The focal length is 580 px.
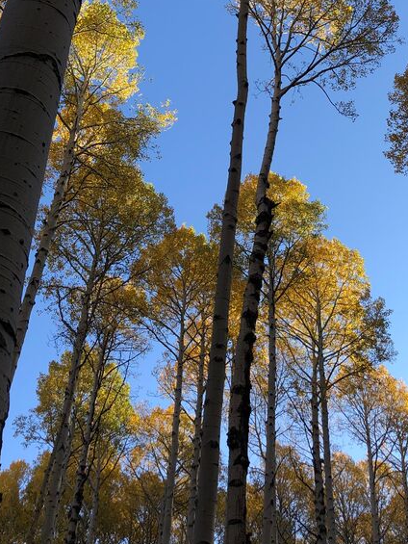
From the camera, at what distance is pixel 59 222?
920 centimetres

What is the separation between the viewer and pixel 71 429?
13350 millimetres

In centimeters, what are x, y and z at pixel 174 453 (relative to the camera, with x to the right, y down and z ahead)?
(-50, 319, 1132)

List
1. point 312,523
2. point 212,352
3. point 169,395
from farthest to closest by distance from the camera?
point 312,523 > point 169,395 > point 212,352

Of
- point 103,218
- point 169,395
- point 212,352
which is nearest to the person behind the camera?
point 212,352

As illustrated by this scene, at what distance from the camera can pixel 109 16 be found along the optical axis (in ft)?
32.4

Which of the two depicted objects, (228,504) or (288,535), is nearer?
(228,504)

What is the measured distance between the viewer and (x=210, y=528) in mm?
4259

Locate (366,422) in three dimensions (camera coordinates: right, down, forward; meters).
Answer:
(4.91, 4.40, 18.14)

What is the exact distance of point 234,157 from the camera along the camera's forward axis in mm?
5303

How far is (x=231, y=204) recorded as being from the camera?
16.8ft

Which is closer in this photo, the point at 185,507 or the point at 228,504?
the point at 228,504

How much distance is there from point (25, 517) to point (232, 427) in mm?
17550

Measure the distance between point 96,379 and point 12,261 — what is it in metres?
9.42

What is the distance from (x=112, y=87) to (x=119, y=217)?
7.85 ft

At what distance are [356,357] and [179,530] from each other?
14.2m

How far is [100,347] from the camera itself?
1134 cm

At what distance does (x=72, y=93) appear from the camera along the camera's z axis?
9.99m

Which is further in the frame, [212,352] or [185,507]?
[185,507]

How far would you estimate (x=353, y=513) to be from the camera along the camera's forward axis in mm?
24861

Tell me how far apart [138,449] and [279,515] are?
5.11 metres

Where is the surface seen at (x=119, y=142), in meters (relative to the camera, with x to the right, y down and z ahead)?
(-1.46, -2.28, 10.00)

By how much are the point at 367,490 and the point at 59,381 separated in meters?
12.8
